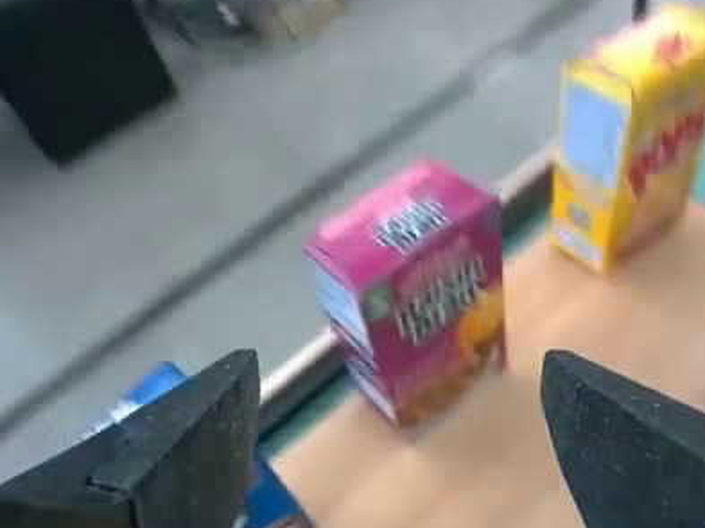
How far should the hand move laterally to line up with the pink box at (417, 295)?
=> 1.6cm right
Find the depth of the pink box at (417, 295).
=> about 22.8cm
